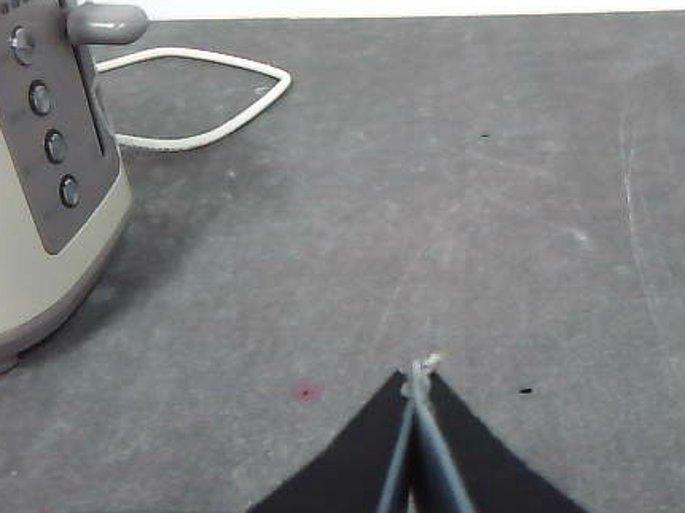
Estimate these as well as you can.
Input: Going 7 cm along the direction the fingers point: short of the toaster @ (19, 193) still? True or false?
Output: true
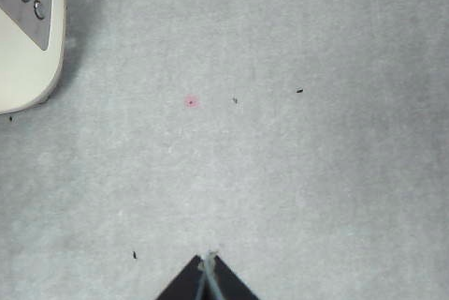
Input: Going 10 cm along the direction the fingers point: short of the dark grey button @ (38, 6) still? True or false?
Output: true
